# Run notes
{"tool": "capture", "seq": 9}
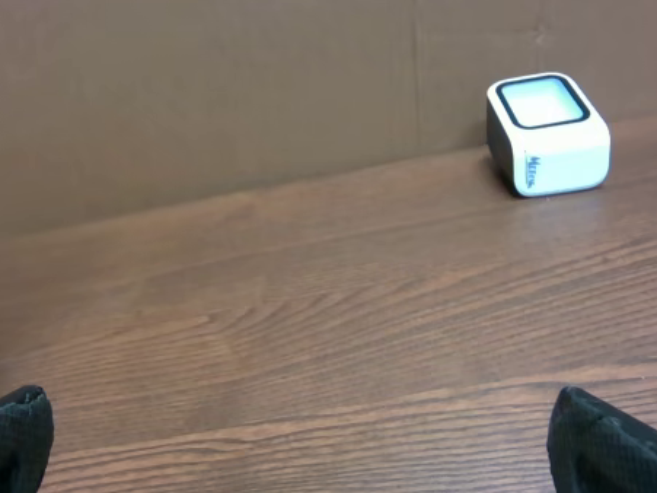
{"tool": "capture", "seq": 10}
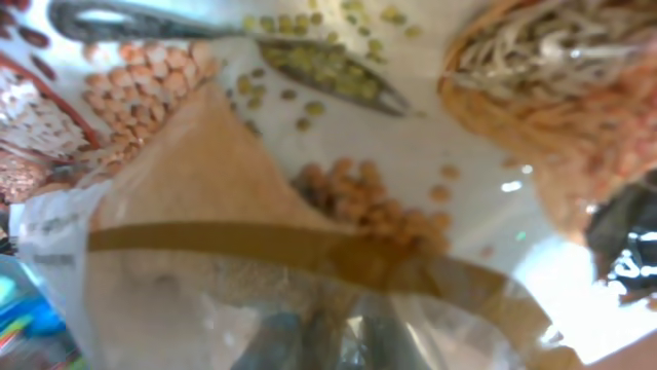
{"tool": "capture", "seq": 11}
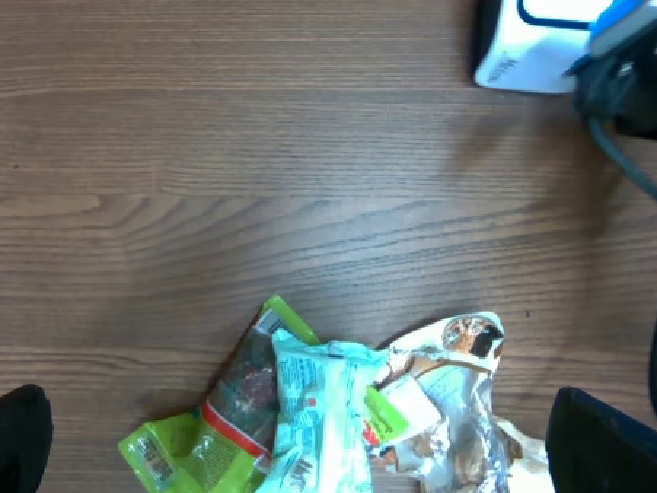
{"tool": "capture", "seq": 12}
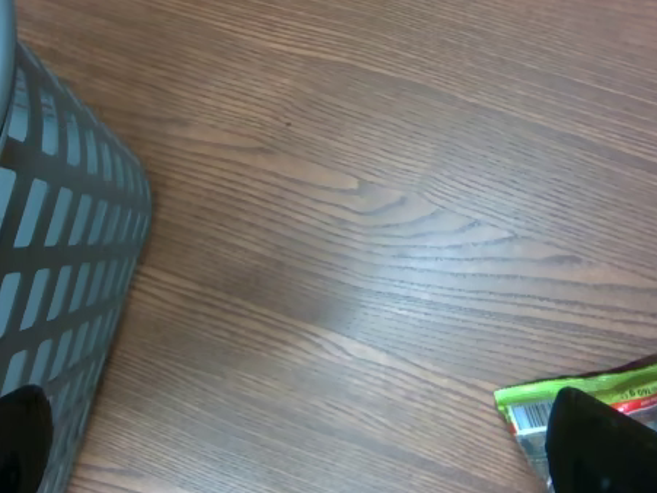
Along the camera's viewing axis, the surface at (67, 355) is 257 millimetres out.
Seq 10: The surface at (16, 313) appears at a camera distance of 405 millimetres.
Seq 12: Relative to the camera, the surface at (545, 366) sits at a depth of 390 millimetres.
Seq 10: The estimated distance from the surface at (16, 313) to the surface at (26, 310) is 9 millimetres.
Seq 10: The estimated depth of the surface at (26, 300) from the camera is 415 millimetres.
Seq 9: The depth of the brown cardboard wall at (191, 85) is 568 millimetres.
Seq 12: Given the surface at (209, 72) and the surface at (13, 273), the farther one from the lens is the surface at (209, 72).
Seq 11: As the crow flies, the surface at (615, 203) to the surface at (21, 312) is 503 millimetres.
